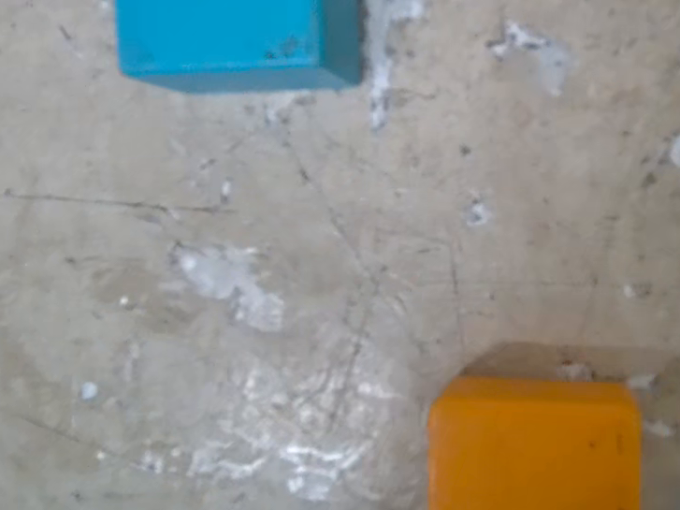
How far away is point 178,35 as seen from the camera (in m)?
0.094

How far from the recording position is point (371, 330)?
0.103 meters

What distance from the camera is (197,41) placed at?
0.093 m

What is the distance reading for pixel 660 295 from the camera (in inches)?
3.35

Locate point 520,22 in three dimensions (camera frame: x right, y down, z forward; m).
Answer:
(0.027, -0.032, 0.091)

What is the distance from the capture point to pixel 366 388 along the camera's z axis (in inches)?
4.08

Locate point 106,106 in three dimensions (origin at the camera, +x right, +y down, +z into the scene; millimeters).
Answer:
(-35, -22, 117)

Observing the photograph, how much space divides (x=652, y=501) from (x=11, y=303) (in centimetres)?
11.0

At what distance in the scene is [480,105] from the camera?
94 mm

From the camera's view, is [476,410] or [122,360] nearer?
[476,410]

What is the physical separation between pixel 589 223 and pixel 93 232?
81mm

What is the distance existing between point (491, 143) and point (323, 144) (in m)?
0.027

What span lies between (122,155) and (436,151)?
0.170 ft

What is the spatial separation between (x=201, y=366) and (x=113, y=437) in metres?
0.020

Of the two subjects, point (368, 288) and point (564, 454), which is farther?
point (368, 288)

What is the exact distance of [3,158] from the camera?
0.124m

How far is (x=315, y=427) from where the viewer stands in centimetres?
10.7

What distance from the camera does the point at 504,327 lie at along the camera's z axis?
0.310 ft

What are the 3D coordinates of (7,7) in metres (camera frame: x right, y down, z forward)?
(-0.051, -0.037, 0.122)

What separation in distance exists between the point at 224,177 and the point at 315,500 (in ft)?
0.167

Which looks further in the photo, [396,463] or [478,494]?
[396,463]
